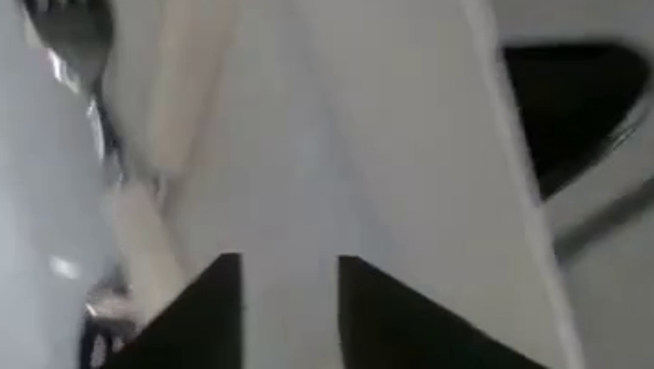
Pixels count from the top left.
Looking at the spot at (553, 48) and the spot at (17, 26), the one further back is the spot at (553, 48).
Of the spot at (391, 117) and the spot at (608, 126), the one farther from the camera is the spot at (608, 126).
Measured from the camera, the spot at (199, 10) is 17.0 cm away.
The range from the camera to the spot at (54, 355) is 17.2 cm.
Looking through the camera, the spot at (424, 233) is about 17.3 cm away.
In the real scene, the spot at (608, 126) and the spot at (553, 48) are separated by 3.9 cm, point to point.
